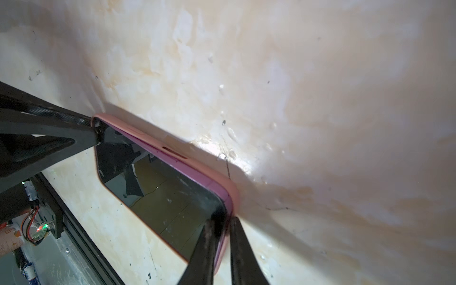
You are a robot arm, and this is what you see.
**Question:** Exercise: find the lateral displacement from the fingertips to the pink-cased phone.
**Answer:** Left: 0.5 cm.

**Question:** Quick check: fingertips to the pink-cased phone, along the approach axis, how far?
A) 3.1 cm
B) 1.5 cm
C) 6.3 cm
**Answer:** B

